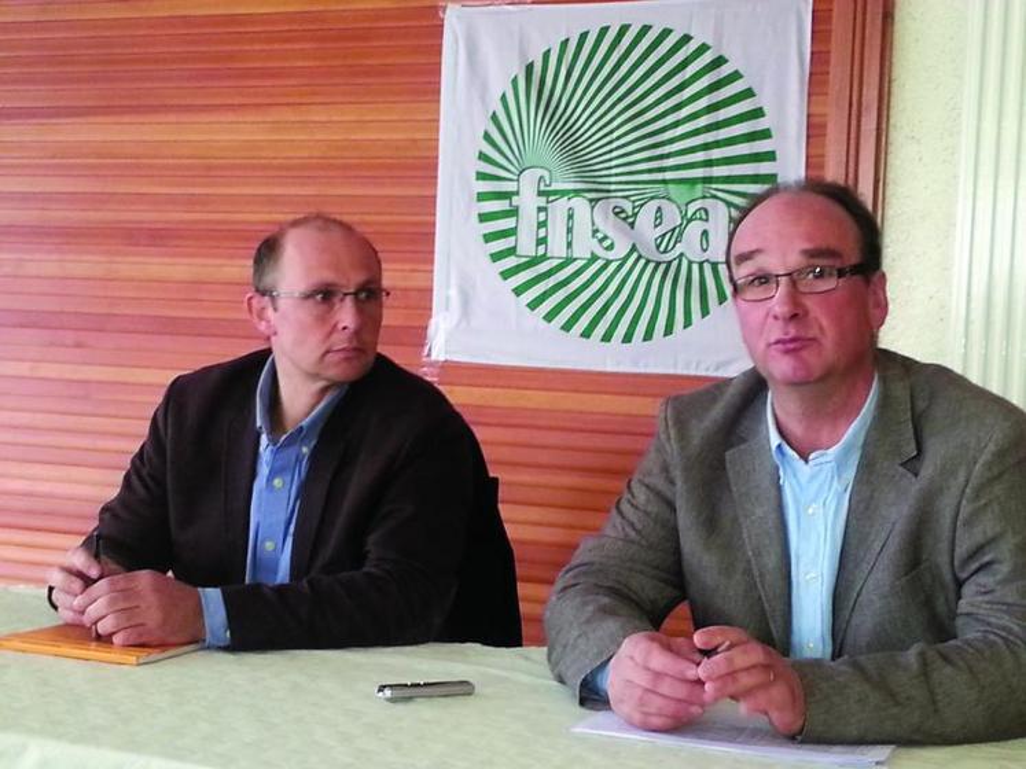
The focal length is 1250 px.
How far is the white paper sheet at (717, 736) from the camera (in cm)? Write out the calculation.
Endpoints: (592, 712), (891, 754)
Physical size ≈ 33.2 cm
Size in the image = √((891 − 592)² + (754 − 712)²) = 302 px
Depth = focal length × physical size / size in the image = 1250 × 33.2 / 302 = 137.4 cm
